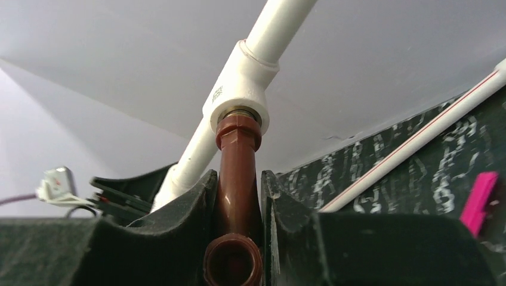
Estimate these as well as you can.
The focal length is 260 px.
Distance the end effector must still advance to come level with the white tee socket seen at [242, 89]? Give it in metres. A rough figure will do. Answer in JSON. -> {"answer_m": 0.04}
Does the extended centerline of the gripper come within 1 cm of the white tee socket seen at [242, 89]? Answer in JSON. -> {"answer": false}
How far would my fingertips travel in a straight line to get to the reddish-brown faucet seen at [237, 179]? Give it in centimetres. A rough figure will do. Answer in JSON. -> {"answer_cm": 3}
